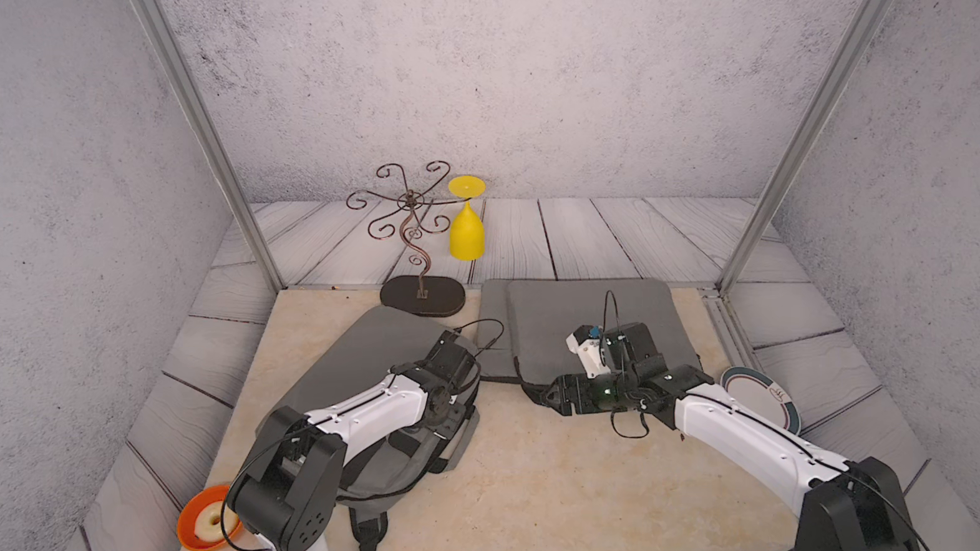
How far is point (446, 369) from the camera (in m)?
0.745
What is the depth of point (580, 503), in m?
0.874
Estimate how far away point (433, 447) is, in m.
0.891
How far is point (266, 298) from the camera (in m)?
1.232
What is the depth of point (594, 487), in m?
0.891
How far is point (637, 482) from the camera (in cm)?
89.8
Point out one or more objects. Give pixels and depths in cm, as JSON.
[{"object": "copper wire stand dark base", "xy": [420, 295], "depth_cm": 119.1}]
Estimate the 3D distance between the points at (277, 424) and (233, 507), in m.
0.093
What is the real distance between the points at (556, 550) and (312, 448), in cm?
52.8
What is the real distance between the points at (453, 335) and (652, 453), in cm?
47.4
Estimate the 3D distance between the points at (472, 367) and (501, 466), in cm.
25.9
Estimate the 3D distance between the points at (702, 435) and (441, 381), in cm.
34.9
